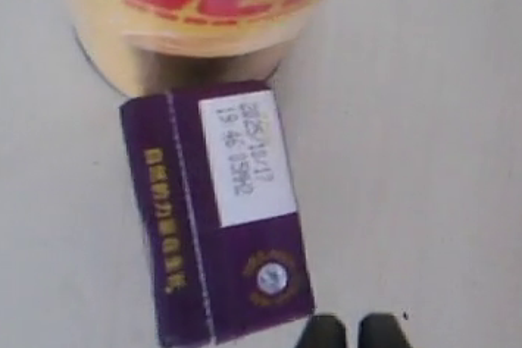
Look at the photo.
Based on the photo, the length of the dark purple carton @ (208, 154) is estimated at 2 inches.
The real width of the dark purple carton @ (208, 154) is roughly 1 inch.
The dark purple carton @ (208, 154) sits 6 inches from the camera.
